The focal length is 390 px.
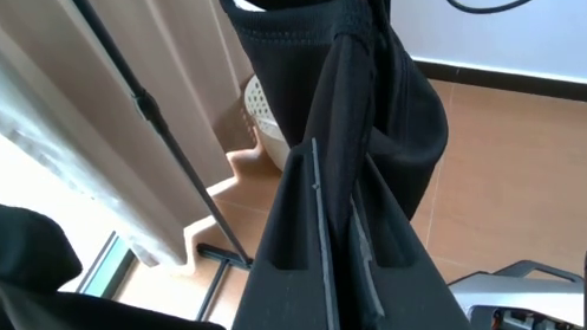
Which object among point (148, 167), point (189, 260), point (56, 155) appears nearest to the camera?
point (56, 155)

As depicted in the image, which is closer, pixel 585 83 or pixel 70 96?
pixel 70 96

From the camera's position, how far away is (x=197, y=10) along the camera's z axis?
100.1 cm

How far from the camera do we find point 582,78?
1.404m

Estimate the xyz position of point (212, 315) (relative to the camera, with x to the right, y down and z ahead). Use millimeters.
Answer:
(-268, 493, 1255)

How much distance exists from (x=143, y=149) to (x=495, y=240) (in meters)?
1.102

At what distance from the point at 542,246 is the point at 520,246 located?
0.213 feet

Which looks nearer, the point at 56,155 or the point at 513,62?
the point at 56,155

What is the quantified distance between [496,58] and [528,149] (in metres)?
0.385

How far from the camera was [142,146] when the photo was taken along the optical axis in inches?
39.63

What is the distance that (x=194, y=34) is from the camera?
102.6 centimetres

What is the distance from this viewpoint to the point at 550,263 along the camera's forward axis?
3.763ft

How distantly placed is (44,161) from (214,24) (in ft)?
1.857

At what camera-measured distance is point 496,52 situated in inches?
58.10

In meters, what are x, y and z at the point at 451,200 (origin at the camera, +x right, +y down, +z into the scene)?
(0.550, 0.123, 1.320)

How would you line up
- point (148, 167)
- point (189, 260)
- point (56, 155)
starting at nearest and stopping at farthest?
point (56, 155) < point (148, 167) < point (189, 260)

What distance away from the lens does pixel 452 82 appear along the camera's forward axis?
1.620 m

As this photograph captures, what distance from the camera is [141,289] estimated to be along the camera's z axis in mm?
1370

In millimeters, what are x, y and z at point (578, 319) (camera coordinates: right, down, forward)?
(653, 355, 856)

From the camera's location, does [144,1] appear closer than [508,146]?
Yes

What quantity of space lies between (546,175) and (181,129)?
1225 millimetres

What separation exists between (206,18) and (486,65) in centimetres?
112.7

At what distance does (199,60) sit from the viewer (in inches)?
42.70
